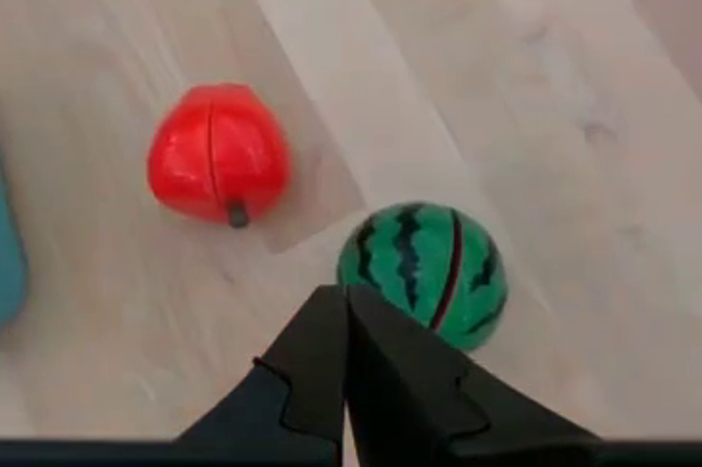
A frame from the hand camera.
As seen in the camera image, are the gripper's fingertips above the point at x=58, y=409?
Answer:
yes
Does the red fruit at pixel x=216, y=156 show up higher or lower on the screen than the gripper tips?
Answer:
higher
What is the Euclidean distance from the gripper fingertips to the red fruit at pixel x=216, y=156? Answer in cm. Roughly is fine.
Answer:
14 cm
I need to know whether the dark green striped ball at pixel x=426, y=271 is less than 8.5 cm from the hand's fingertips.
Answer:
no
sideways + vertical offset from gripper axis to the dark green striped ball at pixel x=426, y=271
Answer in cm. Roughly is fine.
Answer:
4 cm right, 4 cm down
